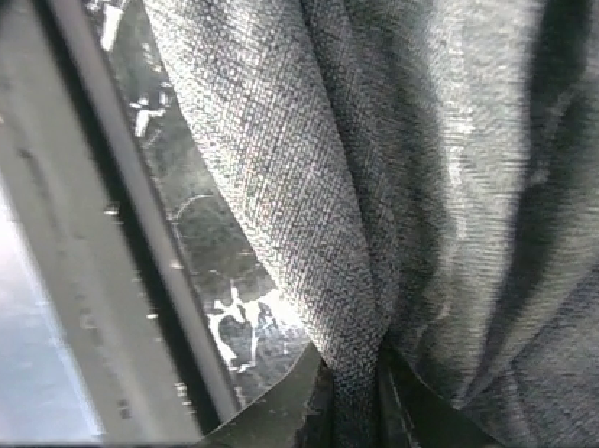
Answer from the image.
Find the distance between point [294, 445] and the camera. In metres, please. Approximately 0.079 metres
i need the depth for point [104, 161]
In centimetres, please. Approximately 25.8 centimetres
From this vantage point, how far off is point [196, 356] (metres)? Approximately 0.247 metres
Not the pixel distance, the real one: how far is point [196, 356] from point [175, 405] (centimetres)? Approximately 3.2 centimetres
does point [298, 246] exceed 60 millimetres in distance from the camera Yes
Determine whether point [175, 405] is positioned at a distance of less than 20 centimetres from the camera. No
